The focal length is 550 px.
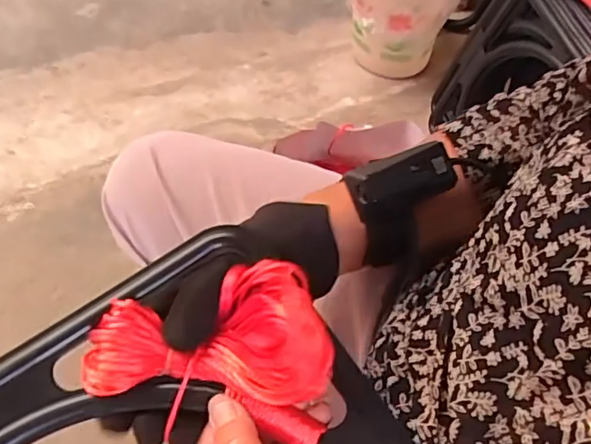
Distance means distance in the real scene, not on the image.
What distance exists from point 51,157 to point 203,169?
0.632 metres

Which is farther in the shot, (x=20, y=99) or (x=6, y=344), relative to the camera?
(x=20, y=99)

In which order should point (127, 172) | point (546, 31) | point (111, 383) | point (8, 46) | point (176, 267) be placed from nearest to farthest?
point (111, 383) < point (176, 267) < point (127, 172) < point (546, 31) < point (8, 46)

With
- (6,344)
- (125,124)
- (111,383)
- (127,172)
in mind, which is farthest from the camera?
(125,124)

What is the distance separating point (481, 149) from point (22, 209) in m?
0.840

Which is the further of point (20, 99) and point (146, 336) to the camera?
point (20, 99)

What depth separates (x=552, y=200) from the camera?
0.761 ft

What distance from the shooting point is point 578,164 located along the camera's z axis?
23.1cm

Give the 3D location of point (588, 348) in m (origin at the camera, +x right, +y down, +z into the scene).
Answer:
(0.109, 0.047, 0.197)

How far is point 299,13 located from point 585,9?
60.8cm

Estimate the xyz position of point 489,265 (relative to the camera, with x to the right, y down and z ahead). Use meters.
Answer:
(0.096, 0.021, 0.266)

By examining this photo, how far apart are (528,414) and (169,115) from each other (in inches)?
37.37

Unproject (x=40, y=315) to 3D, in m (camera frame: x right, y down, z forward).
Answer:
(-0.403, 0.149, 0.907)

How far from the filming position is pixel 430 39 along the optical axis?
3.288ft

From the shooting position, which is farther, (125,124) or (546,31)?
(125,124)

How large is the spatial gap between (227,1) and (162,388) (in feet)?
3.527

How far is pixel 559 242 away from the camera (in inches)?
8.70

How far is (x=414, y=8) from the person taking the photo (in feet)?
3.073

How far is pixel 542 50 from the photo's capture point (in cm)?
78.7

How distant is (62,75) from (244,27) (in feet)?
1.214

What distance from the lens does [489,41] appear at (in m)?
0.857

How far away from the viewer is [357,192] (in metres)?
0.333

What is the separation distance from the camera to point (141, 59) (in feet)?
3.771
